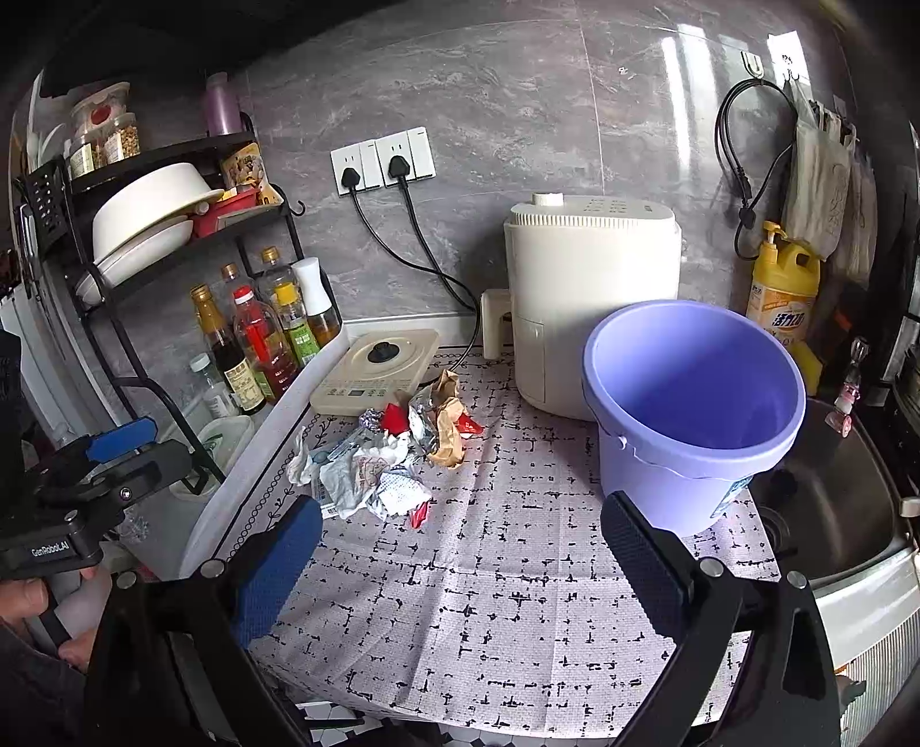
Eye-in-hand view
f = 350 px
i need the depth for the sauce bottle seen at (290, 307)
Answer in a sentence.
The estimated depth of the sauce bottle seen at (290, 307) from the camera is 0.559 m.

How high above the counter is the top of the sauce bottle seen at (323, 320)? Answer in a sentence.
Measured up from the counter, the highest point of the sauce bottle seen at (323, 320) is at 0.204 m.

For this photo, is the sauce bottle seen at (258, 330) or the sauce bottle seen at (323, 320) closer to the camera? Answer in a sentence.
Of the sauce bottle seen at (323, 320) and the sauce bottle seen at (258, 330), the one nearer the lens is the sauce bottle seen at (258, 330).

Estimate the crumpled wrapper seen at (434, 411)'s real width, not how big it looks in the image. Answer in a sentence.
From the image, the width of the crumpled wrapper seen at (434, 411) is estimated at 0.054 m.

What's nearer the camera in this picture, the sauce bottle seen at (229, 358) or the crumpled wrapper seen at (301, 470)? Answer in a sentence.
Between the sauce bottle seen at (229, 358) and the crumpled wrapper seen at (301, 470), the lens is nearest to the crumpled wrapper.

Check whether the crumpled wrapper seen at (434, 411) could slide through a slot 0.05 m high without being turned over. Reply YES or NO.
NO

